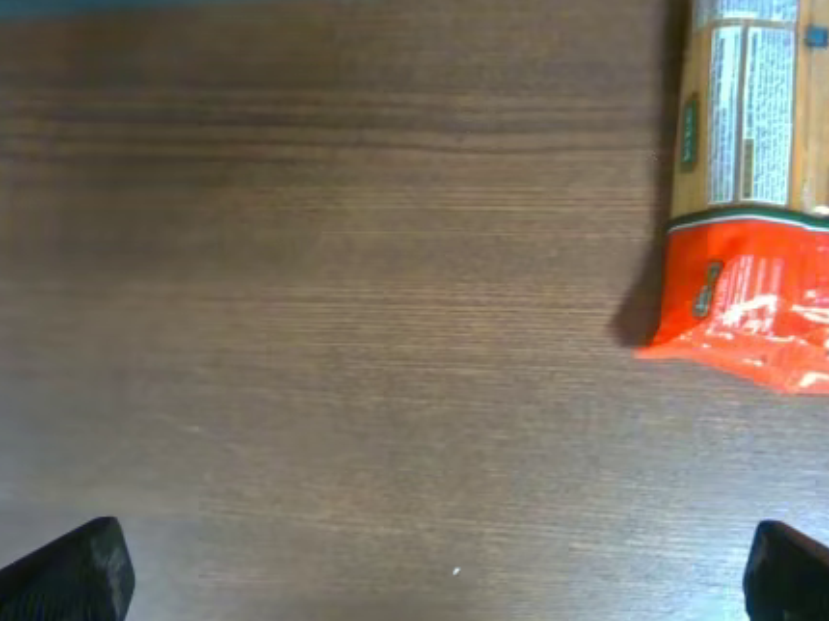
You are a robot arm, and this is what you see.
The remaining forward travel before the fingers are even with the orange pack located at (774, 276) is 15.8 centimetres.
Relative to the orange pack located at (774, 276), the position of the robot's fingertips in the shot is lower.
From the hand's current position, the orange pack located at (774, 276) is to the right.
